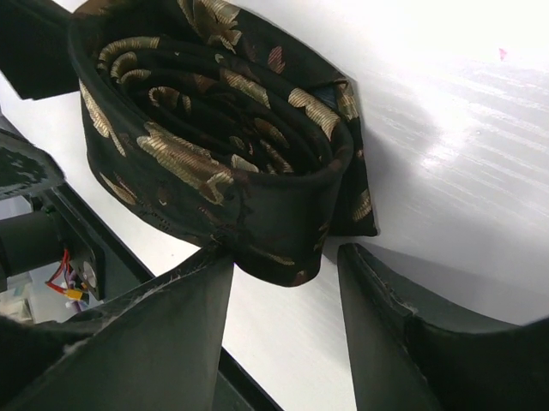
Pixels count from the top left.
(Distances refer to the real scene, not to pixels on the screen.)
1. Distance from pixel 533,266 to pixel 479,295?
2.0 cm
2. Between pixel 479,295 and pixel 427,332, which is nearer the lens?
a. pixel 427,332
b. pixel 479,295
a
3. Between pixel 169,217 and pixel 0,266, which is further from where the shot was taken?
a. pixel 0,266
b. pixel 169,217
a
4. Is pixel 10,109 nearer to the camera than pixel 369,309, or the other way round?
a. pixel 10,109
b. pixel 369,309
b
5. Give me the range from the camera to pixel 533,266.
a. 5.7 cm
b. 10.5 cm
b
